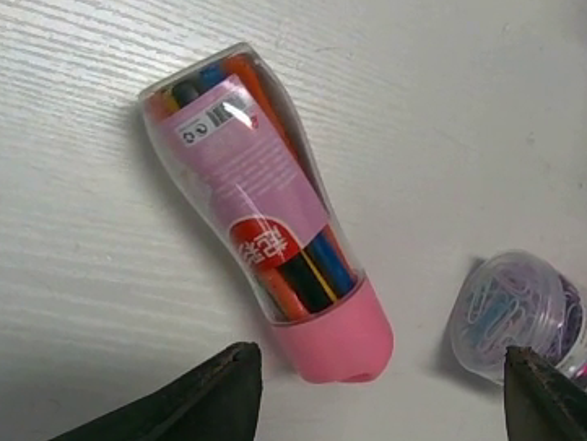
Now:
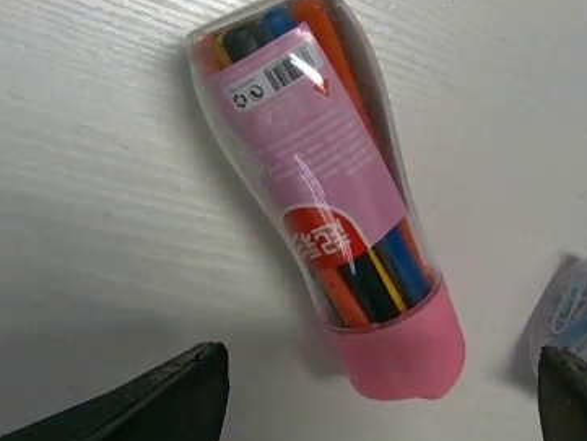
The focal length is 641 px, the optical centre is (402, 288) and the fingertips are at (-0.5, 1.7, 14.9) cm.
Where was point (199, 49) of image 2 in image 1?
[149, 103]
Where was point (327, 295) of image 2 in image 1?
[271, 295]
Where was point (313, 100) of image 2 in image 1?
[245, 132]
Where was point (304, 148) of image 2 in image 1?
[242, 171]
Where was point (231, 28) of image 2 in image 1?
[176, 83]
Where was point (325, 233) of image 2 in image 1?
[265, 239]
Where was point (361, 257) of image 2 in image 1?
[296, 257]
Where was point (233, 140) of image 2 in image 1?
[184, 172]
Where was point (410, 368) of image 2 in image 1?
[345, 352]
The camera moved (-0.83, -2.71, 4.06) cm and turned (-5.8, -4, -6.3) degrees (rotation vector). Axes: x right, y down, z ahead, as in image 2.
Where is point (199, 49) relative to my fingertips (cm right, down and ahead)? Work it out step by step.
Same point in image 1: (149, 103)
Lens distortion: small
With the camera's turn undone = (149, 103) rotated by (5.8, 4, 6.3) degrees = (217, 11)
Disparity in y = 11 - 49 = -38 px
Pixels from centre = 11 - 288 = -277 px
Depth = (focal length · move down - pixels from centre · move ahead) / disparity = (641 · (-2.71) - (-277) · 4.06) / (-38) = (-1737.11 - (-1124.62)) / (-38) = -612.49 / (-38) = 16.1 cm
Right of the camera = (x - centre x) · depth / focal length = (199 - 402) · 16.1 / 641 = -5.1 cm
Down from the camera = (y - centre y) · depth / focal length = (49 - 288) · 16.1 / 641 = -6.0 cm
From the fingertips = (right, down, depth) - fingertips = (-5.1, -6.0, 16.1) - (-0.5, 1.7, 14.9) = (-4.6, -7.7, 1.2) cm
Between the fingers? no
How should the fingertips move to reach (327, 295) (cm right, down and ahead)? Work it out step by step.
Same point in image 1: (271, 295)
Lens distortion: small
With the camera's turn undone = (271, 295) rotated by (5.8, 4, 6.3) degrees = (320, 218)
Disparity in y = 218 - 295 = -77 px
Pixels from centre = 218 - 288 = -70 px
Depth = (focal length · move down - pixels from centre · move ahead) / disparity = (641 · (-2.71) - (-70) · 4.06) / (-77) = (-1737.11 - (-284.2)) / (-77) = -1452.91 / (-77) = 18.9 cm
Right of the camera = (x - centre x) · depth / focal length = (327 - 402) · 18.9 / 641 = -2.2 cm
Down from the camera = (y - centre y) · depth / focal length = (295 - 288) · 18.9 / 641 = 0.2 cm
From the fingertips = (right, down, depth) - fingertips = (-2.2, 0.2, 18.9) - (-0.5, 1.7, 14.9) = (-1.7, -1.5, 4.0) cm
Between the fingers? no
